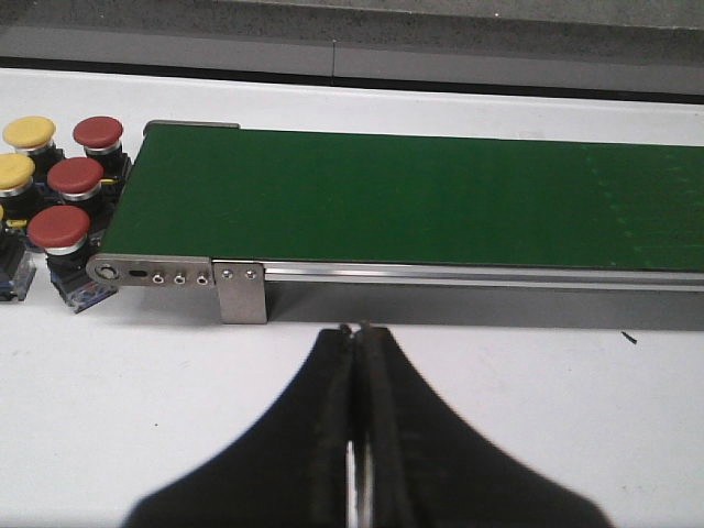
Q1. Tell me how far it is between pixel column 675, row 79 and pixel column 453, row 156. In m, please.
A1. 0.380

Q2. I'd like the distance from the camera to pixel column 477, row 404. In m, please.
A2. 0.376

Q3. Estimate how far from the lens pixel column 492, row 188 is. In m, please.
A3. 0.428

